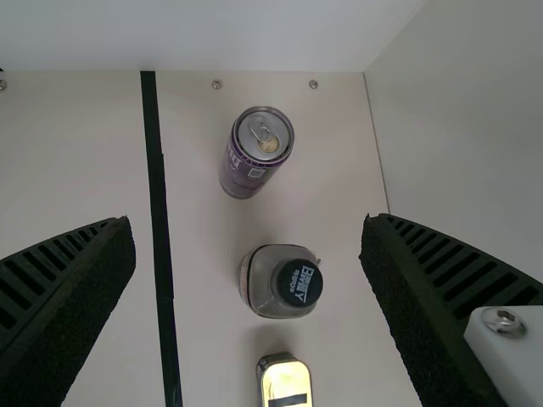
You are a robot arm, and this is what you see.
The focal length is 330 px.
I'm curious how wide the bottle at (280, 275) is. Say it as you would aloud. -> six centimetres
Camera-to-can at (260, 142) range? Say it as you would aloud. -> twenty-nine centimetres
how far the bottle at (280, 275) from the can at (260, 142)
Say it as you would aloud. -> twelve centimetres
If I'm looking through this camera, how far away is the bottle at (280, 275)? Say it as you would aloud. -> twenty-six centimetres
